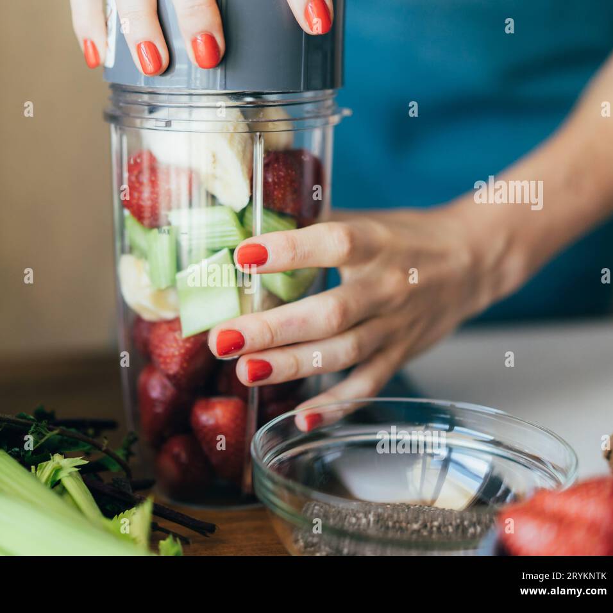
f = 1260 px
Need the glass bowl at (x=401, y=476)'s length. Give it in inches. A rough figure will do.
I'd say 5 in.

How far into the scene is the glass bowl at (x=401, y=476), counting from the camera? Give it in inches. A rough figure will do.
18 in, roughly.

